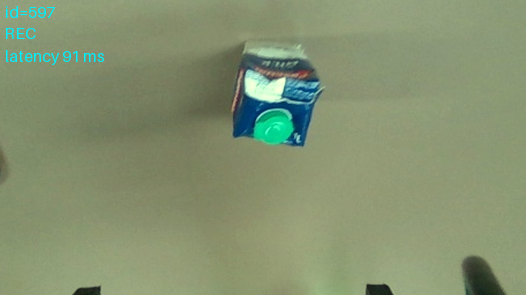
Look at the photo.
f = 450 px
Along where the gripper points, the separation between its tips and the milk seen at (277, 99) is 218 millimeters.
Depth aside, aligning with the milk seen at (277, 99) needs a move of 24 millimeters right and 60 millimeters up.
